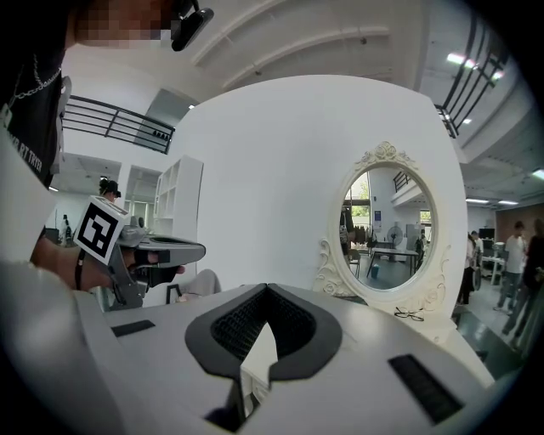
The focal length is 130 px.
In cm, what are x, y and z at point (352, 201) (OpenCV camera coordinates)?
(39.0, -8.1, 53.8)

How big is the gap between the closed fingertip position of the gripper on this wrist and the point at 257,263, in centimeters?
73.5

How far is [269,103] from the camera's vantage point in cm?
84.8

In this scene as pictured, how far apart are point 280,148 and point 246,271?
85.7 cm

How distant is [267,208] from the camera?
2.584ft

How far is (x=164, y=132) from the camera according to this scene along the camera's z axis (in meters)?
2.458

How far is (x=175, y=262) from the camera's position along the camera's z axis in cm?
15.9

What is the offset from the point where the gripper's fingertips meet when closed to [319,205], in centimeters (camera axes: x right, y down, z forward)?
(26.0, -12.3, 51.6)

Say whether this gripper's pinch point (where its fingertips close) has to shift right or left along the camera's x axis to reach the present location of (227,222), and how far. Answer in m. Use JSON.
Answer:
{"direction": "left", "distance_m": 0.322}

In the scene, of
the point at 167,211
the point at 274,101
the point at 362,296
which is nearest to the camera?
the point at 362,296

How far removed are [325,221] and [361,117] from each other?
62.6 centimetres

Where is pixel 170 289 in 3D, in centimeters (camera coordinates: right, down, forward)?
(-92.0, 65.6, 92.9)

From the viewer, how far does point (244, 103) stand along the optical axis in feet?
3.354

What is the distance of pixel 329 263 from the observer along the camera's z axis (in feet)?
1.797

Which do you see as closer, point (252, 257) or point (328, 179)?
point (328, 179)

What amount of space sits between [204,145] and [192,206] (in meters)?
0.770

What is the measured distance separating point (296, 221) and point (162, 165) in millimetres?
3323

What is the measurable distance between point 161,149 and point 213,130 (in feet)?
8.095

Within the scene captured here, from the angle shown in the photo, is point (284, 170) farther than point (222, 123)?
No

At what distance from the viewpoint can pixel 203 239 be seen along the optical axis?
115.2cm

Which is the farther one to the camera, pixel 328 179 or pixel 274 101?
pixel 274 101

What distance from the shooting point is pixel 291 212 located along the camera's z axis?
699mm

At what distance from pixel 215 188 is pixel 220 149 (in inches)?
15.59

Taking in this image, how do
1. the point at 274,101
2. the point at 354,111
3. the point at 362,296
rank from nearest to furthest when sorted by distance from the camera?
the point at 362,296, the point at 354,111, the point at 274,101

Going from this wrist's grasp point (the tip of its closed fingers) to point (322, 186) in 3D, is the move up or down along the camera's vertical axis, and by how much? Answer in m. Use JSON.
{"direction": "up", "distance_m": 0.219}

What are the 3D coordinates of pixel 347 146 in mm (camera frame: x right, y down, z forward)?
(404, -376, 553)

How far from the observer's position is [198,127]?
5.014ft
